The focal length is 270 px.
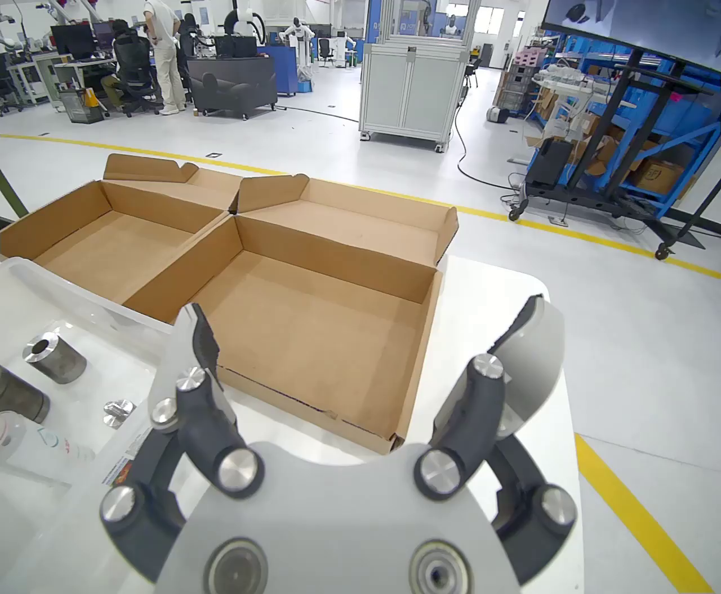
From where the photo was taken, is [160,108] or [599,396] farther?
[160,108]

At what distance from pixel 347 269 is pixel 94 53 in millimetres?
5798

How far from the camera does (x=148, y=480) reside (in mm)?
68

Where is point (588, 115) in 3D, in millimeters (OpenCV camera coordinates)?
(1632, -1173, 1675)

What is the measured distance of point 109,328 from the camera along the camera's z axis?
29.9cm

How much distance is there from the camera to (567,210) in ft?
6.45

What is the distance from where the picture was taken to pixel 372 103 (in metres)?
2.71

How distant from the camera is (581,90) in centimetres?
159.3

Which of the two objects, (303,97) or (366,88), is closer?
(366,88)

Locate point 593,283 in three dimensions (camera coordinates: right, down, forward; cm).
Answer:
(133.7, -1.9, 139.2)

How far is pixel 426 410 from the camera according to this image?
0.964 feet

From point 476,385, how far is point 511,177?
2881 millimetres

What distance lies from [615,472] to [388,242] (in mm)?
1107

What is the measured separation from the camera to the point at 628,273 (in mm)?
1471

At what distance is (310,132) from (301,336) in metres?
3.50

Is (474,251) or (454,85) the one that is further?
(454,85)

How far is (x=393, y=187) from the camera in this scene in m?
2.14

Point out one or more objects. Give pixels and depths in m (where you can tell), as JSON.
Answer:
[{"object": "tray", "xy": [84, 304], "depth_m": 0.277}, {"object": "metal sleeve", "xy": [54, 358], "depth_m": 0.270}, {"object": "darker cylinder", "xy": [19, 396]}]
